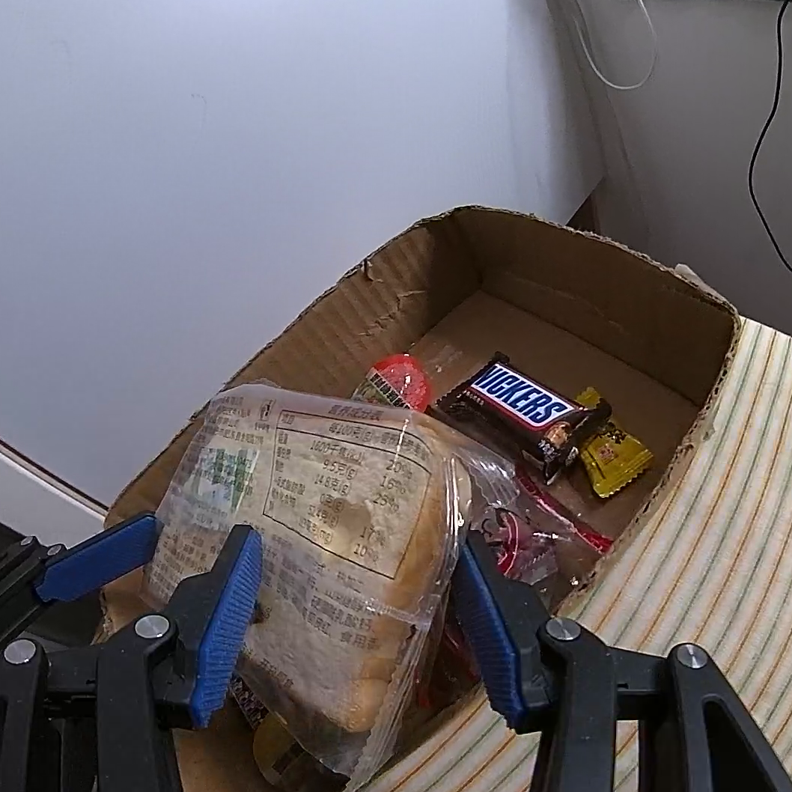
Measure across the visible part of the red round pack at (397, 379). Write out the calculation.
Real span ~ 3.2 cm
Endpoints: (366, 374), (430, 386)
Span in pixels = sqrt((430 - 366)**2 + (386 - 374)**2) = 65 px
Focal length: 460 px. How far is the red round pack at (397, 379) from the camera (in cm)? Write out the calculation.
Distance = focal length * real span / span in pixels = 460 * 3.2 / 65 = 22.6 cm
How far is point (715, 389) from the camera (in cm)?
10.4
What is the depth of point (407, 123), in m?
0.28
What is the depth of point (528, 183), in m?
0.38
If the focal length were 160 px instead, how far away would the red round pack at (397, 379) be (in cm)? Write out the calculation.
Distance = focal length * real span / span in pixels = 160 * 3.2 / 65 = 7.9 cm
